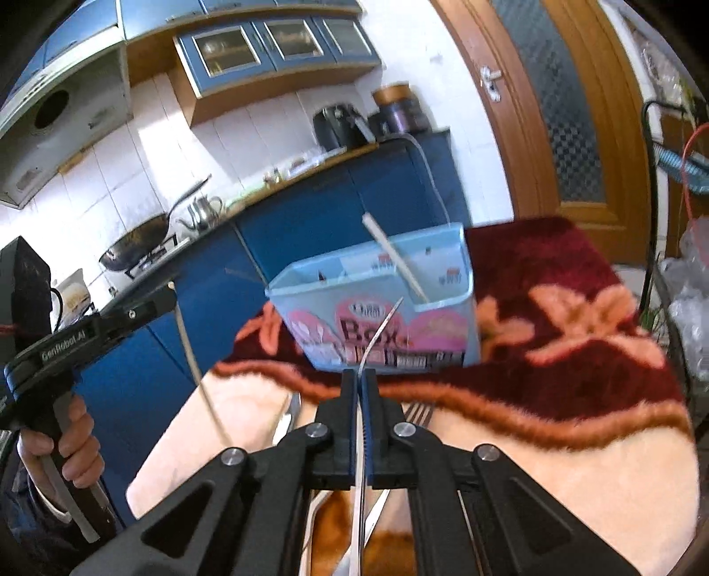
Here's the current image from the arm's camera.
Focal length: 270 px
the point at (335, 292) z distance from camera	21.8 centimeters
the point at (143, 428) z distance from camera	60.7 centimeters
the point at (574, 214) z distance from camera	94.0 centimeters
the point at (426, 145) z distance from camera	115.2 centimeters
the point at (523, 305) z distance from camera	24.4 centimeters
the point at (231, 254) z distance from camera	73.3 centimeters
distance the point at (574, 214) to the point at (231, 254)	147.4 centimeters
